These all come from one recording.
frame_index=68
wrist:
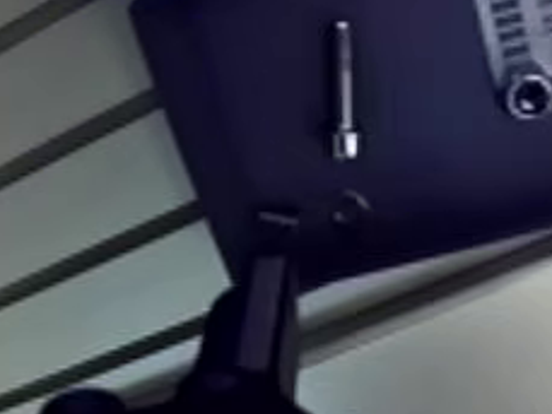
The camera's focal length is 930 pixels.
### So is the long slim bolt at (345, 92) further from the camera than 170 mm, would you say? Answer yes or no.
yes

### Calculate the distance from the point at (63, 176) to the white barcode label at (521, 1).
Roughly 196 mm in a straight line.

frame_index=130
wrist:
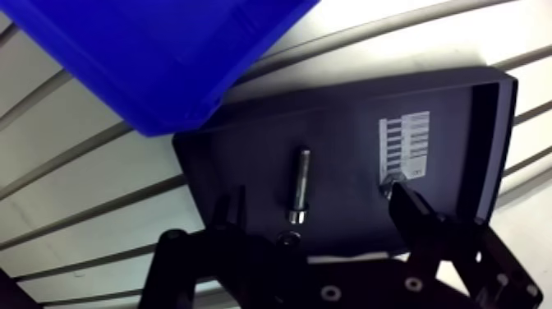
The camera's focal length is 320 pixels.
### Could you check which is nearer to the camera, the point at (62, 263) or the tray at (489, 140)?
Going with the tray at (489, 140).

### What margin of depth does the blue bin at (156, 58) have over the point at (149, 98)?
I'd say 35 mm.

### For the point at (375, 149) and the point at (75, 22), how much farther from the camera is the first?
90 mm behind.

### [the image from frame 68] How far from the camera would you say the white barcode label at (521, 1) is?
That's 323 mm.

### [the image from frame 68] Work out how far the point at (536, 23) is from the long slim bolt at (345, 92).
My estimate is 75 mm.

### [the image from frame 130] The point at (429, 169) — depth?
Roughly 201 mm.

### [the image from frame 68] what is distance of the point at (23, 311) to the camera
Depth: 412 mm.

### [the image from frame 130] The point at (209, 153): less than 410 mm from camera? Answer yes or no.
yes

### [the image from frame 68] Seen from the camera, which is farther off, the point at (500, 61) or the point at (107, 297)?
The point at (107, 297) is further away.

